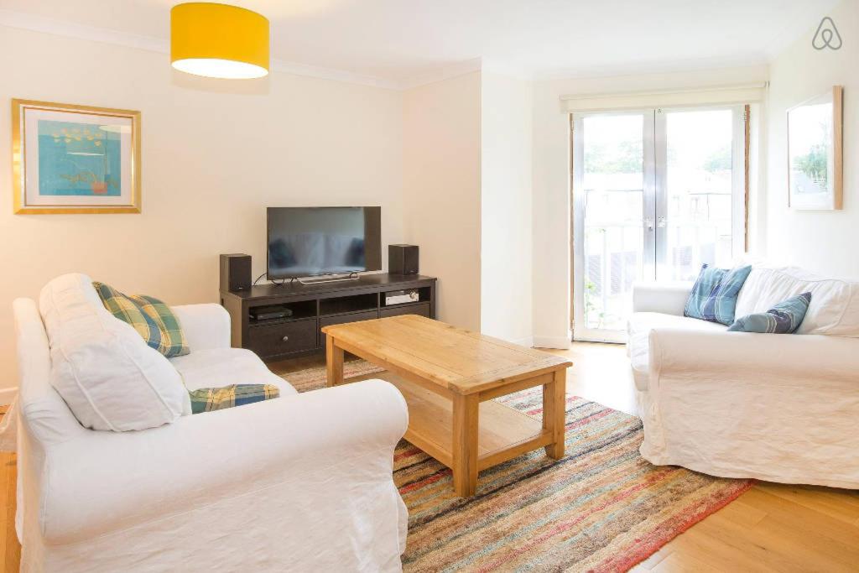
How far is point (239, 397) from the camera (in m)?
1.736
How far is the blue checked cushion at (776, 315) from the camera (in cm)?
263.7
